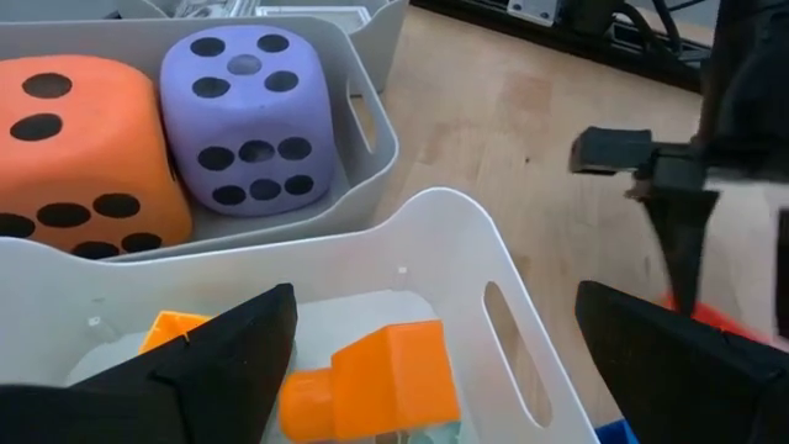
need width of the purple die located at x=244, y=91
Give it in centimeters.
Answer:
7.6 centimeters
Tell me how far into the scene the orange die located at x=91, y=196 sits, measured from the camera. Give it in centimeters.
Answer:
16.2 centimeters
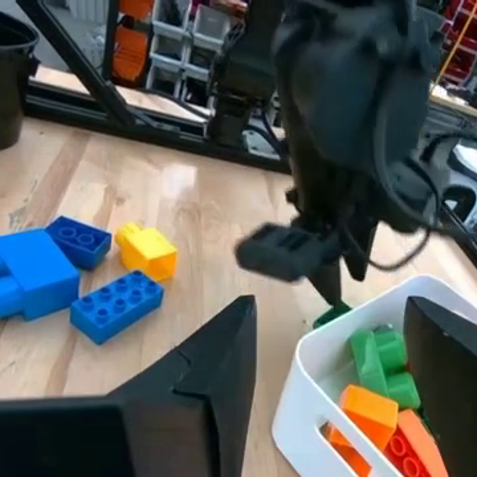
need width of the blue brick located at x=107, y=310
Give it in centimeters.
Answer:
3.5 centimeters
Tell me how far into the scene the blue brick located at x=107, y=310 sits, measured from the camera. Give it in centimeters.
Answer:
31.3 centimeters
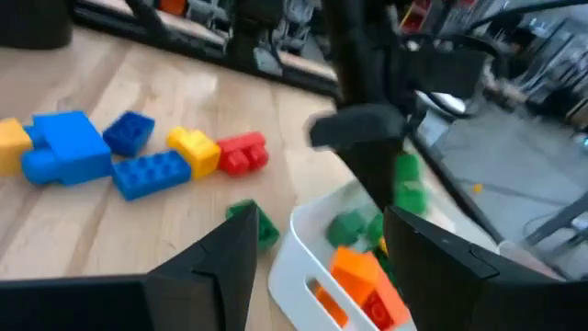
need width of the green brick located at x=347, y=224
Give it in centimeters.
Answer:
3.0 centimeters
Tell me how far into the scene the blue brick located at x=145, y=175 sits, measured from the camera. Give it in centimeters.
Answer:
27.1 centimeters
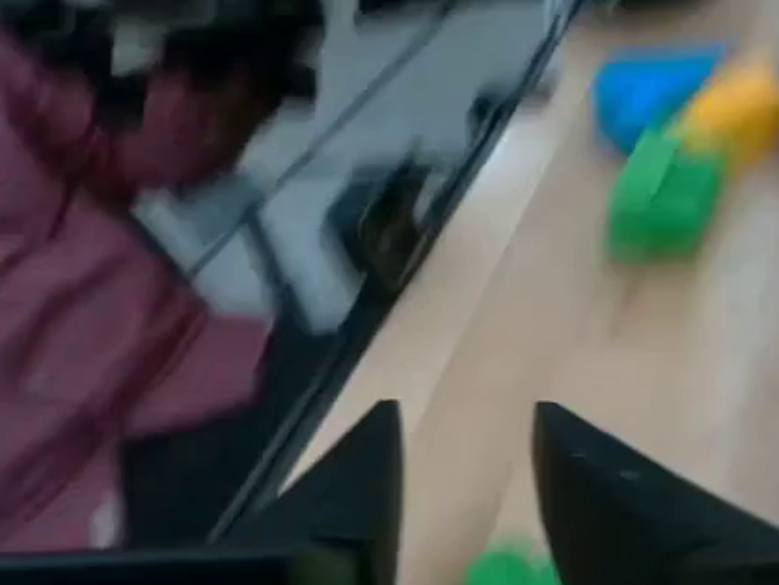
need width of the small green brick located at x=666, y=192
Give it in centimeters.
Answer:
4.2 centimeters
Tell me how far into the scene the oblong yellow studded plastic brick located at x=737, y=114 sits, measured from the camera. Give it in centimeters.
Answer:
28.3 centimeters
